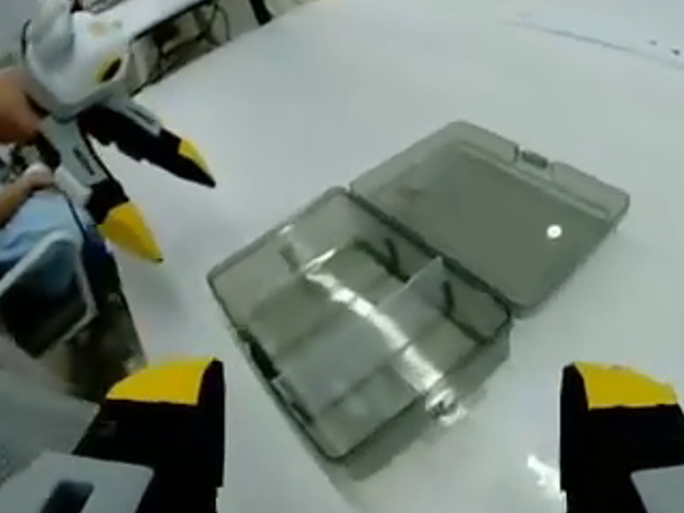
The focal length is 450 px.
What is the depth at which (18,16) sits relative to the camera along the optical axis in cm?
323.9

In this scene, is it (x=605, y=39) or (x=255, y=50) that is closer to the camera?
(x=605, y=39)

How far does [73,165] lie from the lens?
0.276 m

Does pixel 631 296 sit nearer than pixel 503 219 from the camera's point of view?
Yes

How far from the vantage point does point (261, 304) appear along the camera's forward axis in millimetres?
328

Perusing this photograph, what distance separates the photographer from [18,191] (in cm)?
98.9

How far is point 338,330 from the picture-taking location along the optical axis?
295 mm

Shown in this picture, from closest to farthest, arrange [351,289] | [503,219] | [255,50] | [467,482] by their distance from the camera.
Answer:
[467,482] → [503,219] → [351,289] → [255,50]

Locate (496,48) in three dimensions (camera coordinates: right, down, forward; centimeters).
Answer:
(18.8, -25.1, 48.6)

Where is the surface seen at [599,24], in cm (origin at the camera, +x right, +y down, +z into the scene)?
(33.2, -28.9, 45.7)

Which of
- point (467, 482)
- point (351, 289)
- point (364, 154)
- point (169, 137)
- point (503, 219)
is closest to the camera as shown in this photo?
point (467, 482)

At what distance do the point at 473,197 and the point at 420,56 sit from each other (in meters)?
0.306

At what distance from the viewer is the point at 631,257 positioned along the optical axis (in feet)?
0.829

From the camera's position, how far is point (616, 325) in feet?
0.753

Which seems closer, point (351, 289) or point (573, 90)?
point (351, 289)

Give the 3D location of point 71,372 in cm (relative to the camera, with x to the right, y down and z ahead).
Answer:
(-88.5, 42.2, 126.9)

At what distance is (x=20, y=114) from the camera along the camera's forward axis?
0.267m

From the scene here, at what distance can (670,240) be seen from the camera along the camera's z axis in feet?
0.813

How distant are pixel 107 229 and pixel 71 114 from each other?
9.2 cm

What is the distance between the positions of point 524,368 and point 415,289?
7.8 centimetres

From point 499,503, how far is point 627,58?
1.513ft

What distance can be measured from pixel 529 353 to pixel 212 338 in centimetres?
21.5

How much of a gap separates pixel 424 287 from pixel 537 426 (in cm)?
10.1
